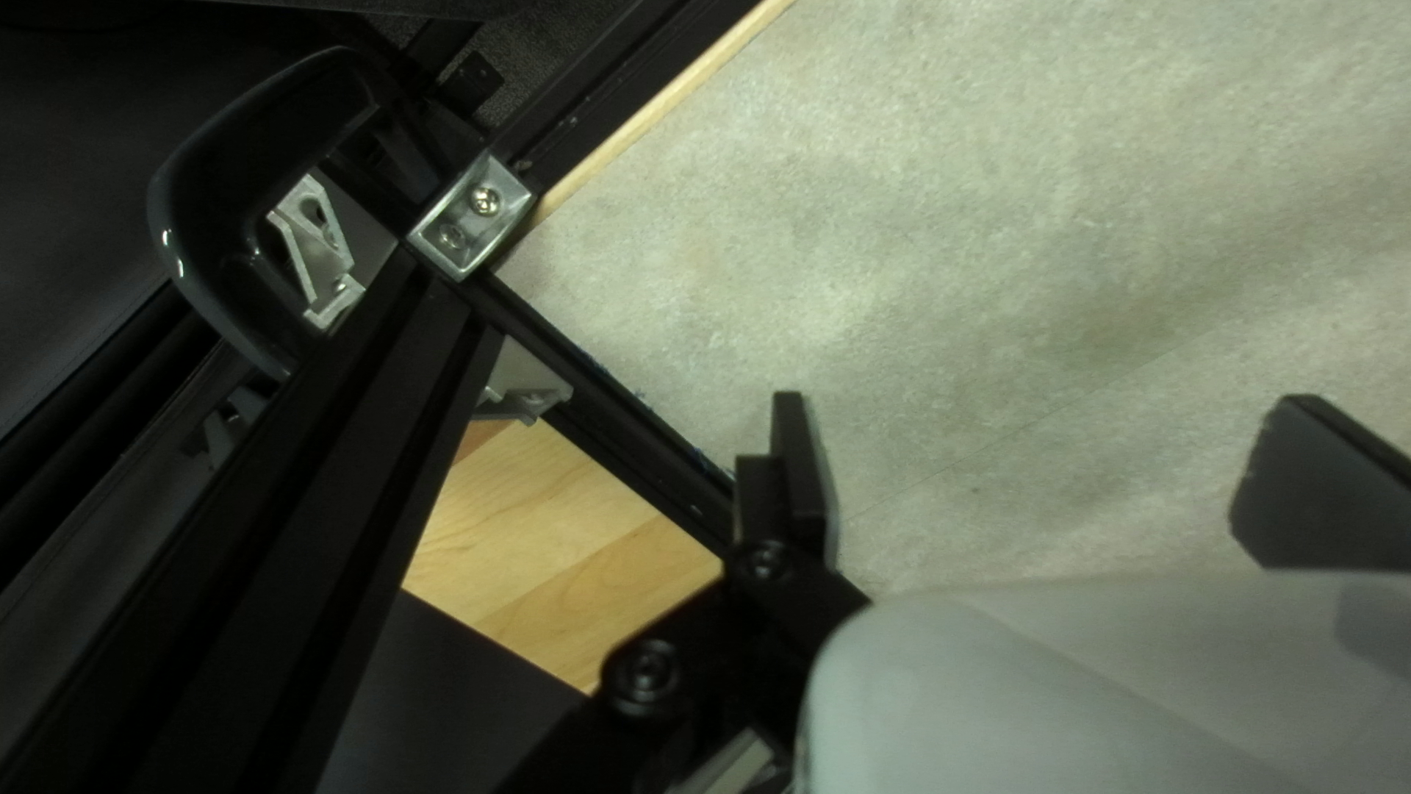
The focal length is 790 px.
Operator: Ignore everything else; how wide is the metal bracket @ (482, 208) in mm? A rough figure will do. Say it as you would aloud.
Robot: twenty millimetres
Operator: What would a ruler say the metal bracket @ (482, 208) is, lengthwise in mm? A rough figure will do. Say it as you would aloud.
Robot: thirty-four millimetres
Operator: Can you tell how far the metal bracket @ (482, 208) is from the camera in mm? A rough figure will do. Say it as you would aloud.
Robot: two hundred thirty millimetres
